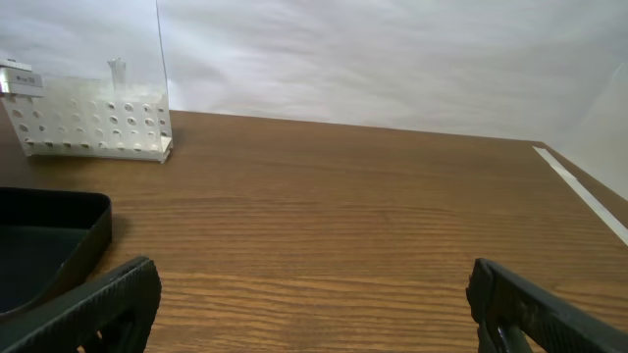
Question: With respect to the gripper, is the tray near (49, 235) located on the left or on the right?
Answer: My answer: left.

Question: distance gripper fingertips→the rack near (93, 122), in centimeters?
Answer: About 43.9 cm.

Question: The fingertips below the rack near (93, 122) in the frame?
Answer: Yes.

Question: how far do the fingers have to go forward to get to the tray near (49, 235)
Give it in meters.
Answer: Something like 0.145 m.

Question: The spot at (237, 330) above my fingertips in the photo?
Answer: No.

